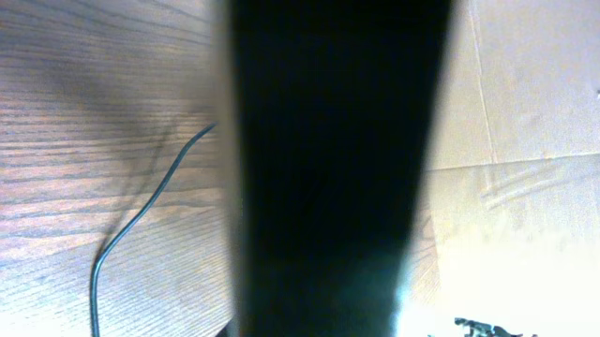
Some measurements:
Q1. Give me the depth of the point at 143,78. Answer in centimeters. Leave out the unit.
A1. 31.3

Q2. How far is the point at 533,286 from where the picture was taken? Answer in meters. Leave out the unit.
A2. 0.699

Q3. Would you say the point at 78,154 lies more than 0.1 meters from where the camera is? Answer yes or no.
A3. yes

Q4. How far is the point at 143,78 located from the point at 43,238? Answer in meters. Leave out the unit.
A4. 0.171

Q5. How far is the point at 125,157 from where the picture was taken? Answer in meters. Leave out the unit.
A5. 0.292

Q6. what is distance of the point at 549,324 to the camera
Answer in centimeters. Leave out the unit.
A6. 69.0

